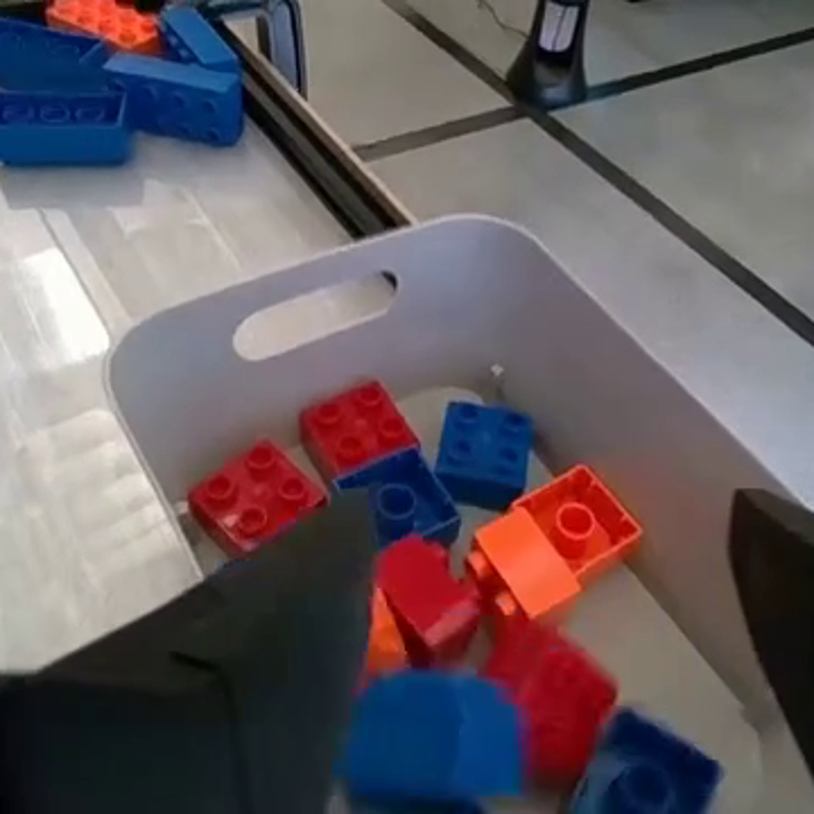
Suppose a cable pulls the red block at (435, 600) and the blue square block at (37, 127) toward the lens at the same speed. Does the red block at (435, 600) arrive first?
A. yes
B. no

A

Sweeping your eyes across this photo in one direction, from which side, right or left, should you start so that the small blue block at (485, 451) is seen before the blue square block at (37, 127)?
A. left
B. right

B

To wedge a folded napkin into the gap between the small blue block at (485, 451) and the blue square block at (37, 127), which side of the blue square block at (37, 127) should it go against, from the camera's view: right or left?
A. right
B. left

A

Taking the top-left corner as the origin, which would have the minimum y pixel coordinate, the blue square block at (37, 127) or the small blue block at (485, 451)?
A. the blue square block
B. the small blue block

A

A helper must lay a rope straight from the camera to one object. Which requires the longest rope, the blue square block at (37, 127) or the red block at (435, 600)?
A. the blue square block
B. the red block

A

